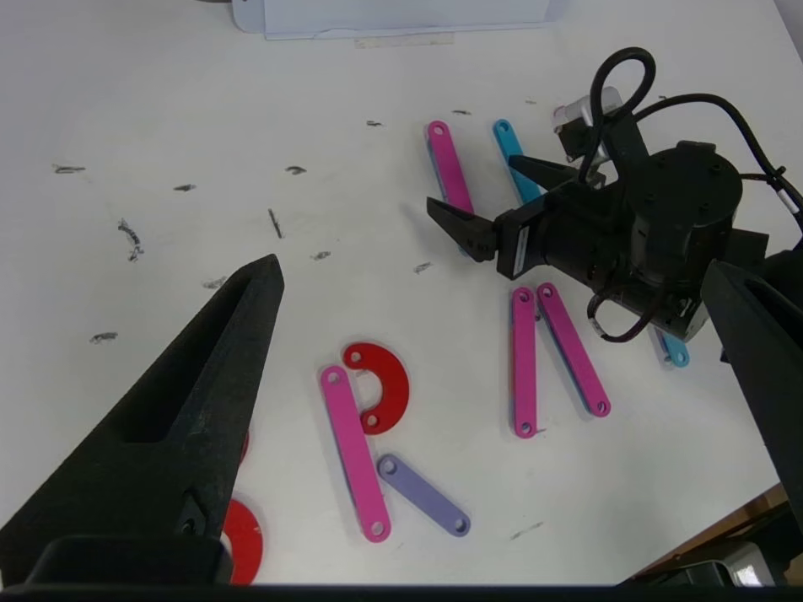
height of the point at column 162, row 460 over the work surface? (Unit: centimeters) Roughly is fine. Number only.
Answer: 34
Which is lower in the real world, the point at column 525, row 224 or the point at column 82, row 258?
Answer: point at column 82, row 258
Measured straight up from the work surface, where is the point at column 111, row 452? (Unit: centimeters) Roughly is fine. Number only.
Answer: 34
